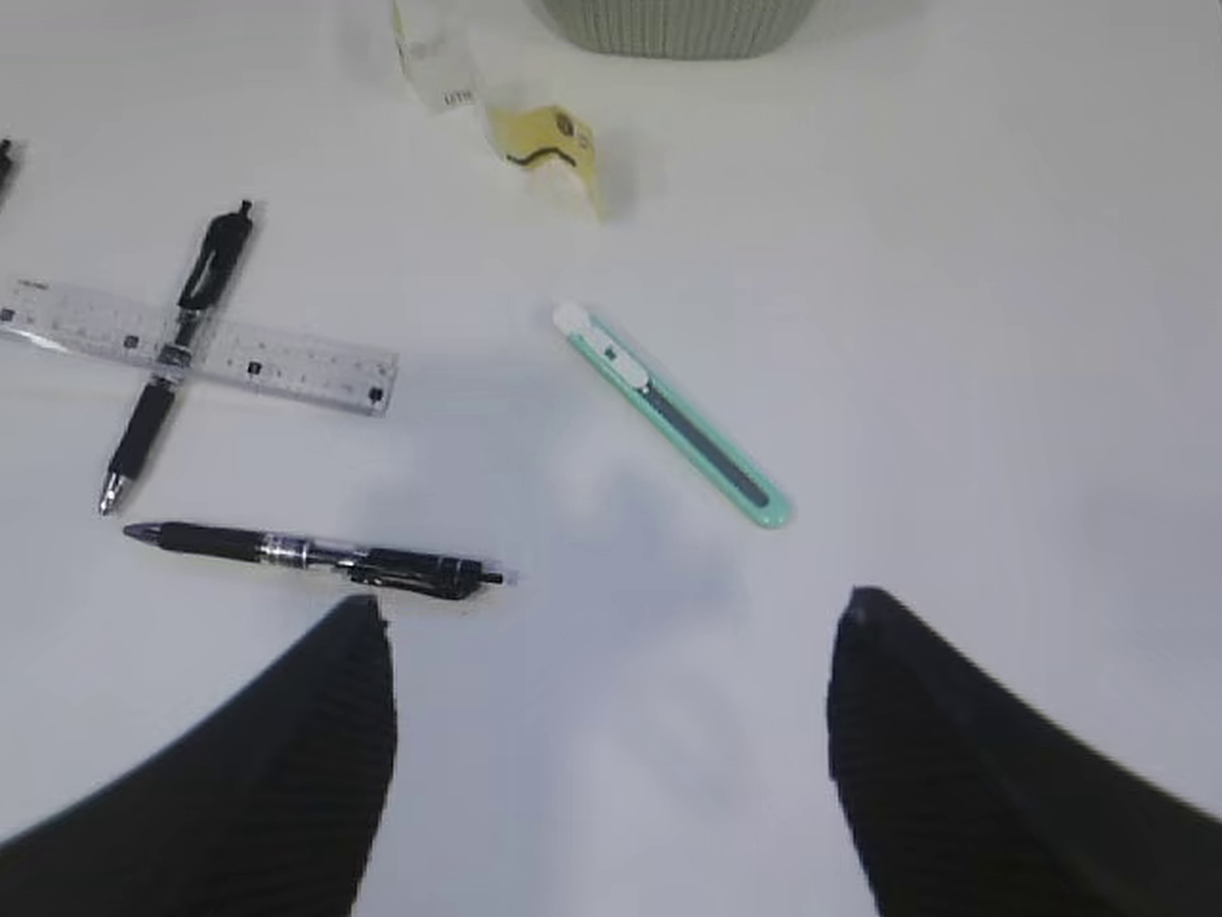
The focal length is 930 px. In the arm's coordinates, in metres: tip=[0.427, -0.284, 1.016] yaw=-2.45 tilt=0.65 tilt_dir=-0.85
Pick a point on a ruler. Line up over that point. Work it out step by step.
Ruler: pixel (52, 316)
Spot straight below the gripper: (607, 628)
Gap right in the picture ≈ -0.233 m
Gap up in the picture ≈ 0.132 m
Picture right, in the arm's axes = (cos(yaw), sin(yaw)) = (cos(-2.45), sin(-2.45)) = (-0.770, -0.638)
Picture up, in the arm's axes = (-sin(yaw), cos(yaw)) = (0.638, -0.770)
Move = gap right * picture right + gap up * picture up = -0.233 * (-0.770, -0.638) + 0.132 * (0.638, -0.770) = (0.264, 0.047) m
Goal = tip + move = (0.427, -0.284) + (0.264, 0.047) = (0.691, -0.237) m
Length of the move = sqrt(0.264^2 + 0.047^2) = 0.268 m
Lined up to begin with (within 0.02 m)? 0.268 >= 0.02, so no
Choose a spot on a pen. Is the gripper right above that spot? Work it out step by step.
Pen: pixel (226, 237)
Spot straight below the gripper: (607, 628)
Gap right in the picture ≈ -0.163 m
Gap up in the picture ≈ 0.167 m
Picture right, in the arm's axes = (cos(yaw), sin(yaw)) = (cos(-2.45), sin(-2.45)) = (-0.770, -0.638)
Picture up, in the arm's axes = (-sin(yaw), cos(yaw)) = (0.638, -0.770)
Move = gap right * picture right + gap up * picture up = -0.163 * (-0.770, -0.638) + 0.167 * (0.638, -0.770) = (0.232, -0.025) m
Goal = tip + move = (0.427, -0.284) + (0.232, -0.025) = (0.659, -0.309) m
Length of the move = sqrt(0.232^2 + (-0.025)^2) = 0.233 m
Lined up (within 0.02 m)? 0.233 >= 0.02, so no
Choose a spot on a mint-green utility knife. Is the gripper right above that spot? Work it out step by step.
Mint-green utility knife: pixel (718, 459)
Spot straight below the gripper: (607, 628)
Gap right in the picture ≈ 0.045 m
Gap up in the picture ≈ 0.065 m
Picture right, in the arm's axes = (cos(yaw), sin(yaw)) = (cos(-2.45), sin(-2.45)) = (-0.770, -0.638)
Picture up, in the arm's axes = (-sin(yaw), cos(yaw)) = (0.638, -0.770)
Move = gap right * picture right + gap up * picture up = 0.045 * (-0.770, -0.638) + 0.065 * (0.638, -0.770) = (0.007, -0.079) m
Goal = tip + move = (0.427, -0.284) + (0.007, -0.079) = (0.434, -0.363) m
Length of the move = sqrt(0.007^2 + (-0.079)^2) = 0.079 m
Lined up (within 0.02 m)? 0.079 >= 0.02, so no
